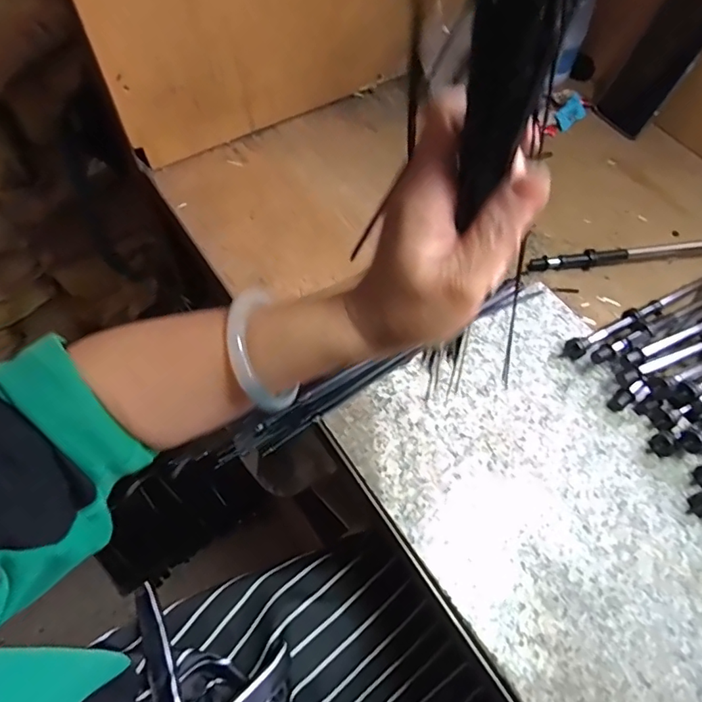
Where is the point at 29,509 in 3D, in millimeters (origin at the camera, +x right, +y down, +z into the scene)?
(-150, 74, 250)

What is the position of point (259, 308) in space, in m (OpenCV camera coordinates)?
(-0.050, -0.023, 0.284)

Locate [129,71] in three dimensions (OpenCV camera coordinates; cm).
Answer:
(-20.9, -26.5, 49.4)

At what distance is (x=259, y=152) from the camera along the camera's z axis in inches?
24.62

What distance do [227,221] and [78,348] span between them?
29.5 centimetres

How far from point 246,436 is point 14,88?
2.388 feet

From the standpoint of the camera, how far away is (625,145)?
25.16 inches

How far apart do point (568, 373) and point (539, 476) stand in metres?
0.103

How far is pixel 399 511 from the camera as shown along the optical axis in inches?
15.18

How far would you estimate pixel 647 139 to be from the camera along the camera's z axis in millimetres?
636

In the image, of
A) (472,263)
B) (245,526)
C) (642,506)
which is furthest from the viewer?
(245,526)

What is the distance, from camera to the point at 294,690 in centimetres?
44.5

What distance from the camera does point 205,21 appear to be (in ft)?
1.638

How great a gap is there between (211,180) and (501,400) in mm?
406

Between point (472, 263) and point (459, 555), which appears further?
point (459, 555)

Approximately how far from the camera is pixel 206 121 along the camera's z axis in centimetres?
58.3

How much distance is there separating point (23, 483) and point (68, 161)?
2.778ft

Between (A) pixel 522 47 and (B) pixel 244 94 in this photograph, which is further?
(B) pixel 244 94

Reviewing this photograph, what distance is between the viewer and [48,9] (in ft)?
2.446

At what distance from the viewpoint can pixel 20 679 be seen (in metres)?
0.220

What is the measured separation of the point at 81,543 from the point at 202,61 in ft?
1.537

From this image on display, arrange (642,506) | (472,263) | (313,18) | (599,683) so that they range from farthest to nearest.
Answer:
(313,18), (642,506), (599,683), (472,263)

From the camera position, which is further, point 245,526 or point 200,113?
point 245,526
